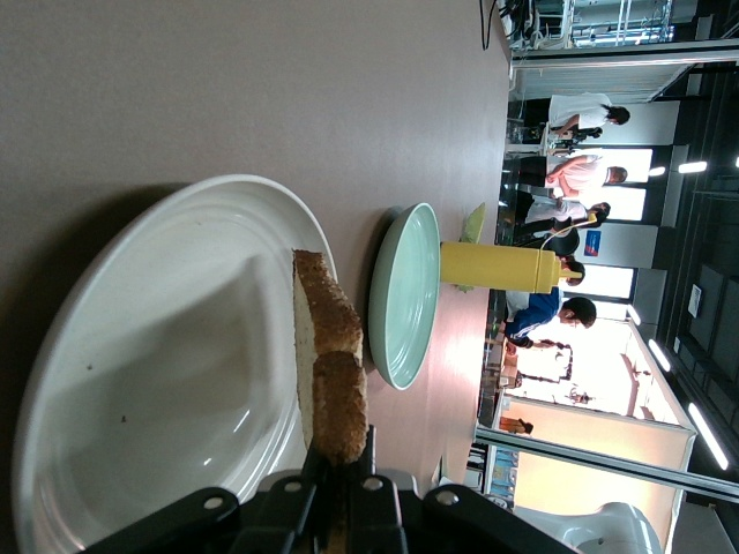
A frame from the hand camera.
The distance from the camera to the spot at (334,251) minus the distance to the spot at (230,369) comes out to 11.7 centimeters.
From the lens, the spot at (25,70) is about 13.5 centimeters away.
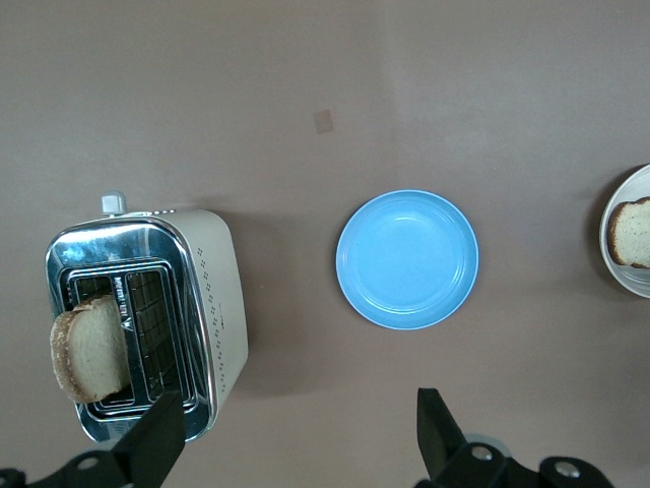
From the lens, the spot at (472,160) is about 55.2 centimeters away.
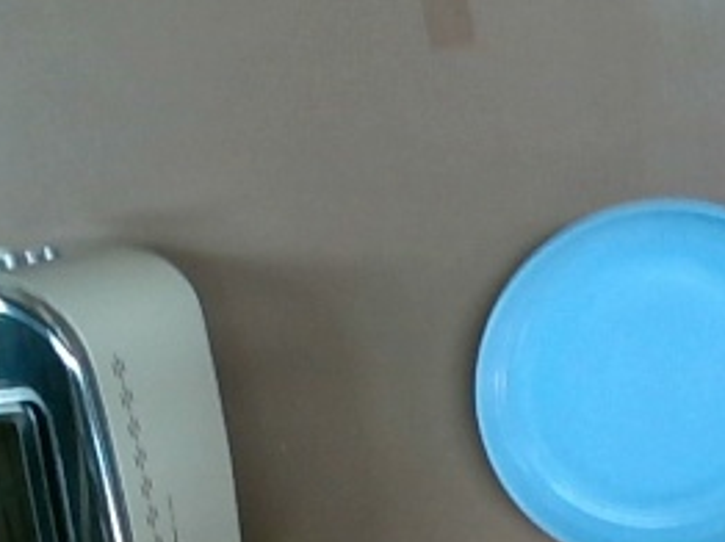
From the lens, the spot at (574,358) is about 57.3 centimeters away.
